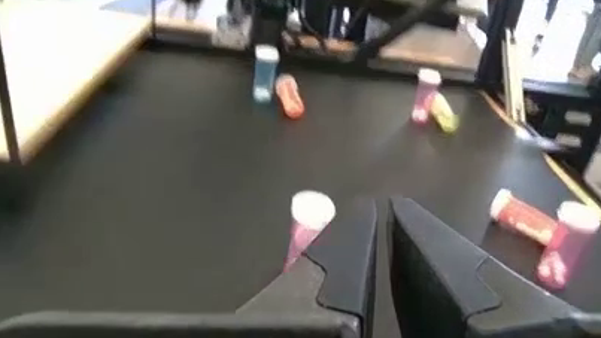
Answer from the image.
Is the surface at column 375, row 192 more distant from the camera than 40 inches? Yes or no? No
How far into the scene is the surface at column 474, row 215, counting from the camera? The distance from the camera to the surface at column 474, row 215 is 16.8 inches.
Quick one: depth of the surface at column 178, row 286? The estimated depth of the surface at column 178, row 286 from the camera is 12.1 inches.
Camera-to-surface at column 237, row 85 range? The distance from the camera to the surface at column 237, row 85 comes out to 24.3 inches.
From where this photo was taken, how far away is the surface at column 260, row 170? The surface at column 260, row 170 has a depth from the camera of 17.5 inches.
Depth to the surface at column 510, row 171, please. In camera coordinates, the surface at column 510, row 171 has a depth of 20.2 inches.
